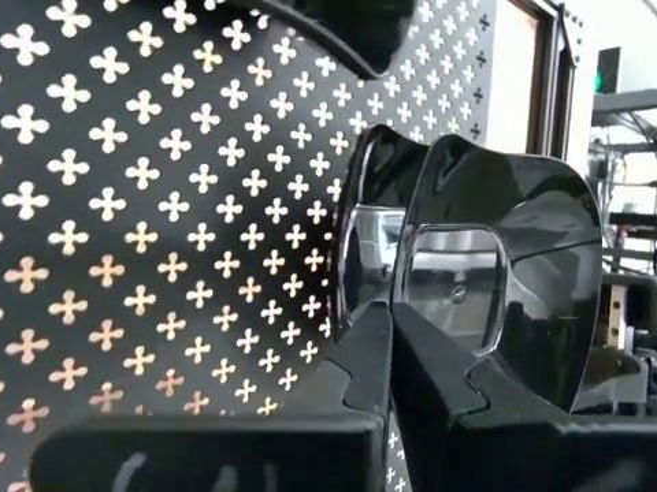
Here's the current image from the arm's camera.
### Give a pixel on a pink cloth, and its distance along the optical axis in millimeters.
The camera can't see the pink cloth from here.

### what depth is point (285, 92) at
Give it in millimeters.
139 millimeters

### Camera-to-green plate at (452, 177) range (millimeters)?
No green plate in view, so I can't say.

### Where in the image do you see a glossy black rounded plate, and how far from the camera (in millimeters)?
(515, 260), 149 millimeters

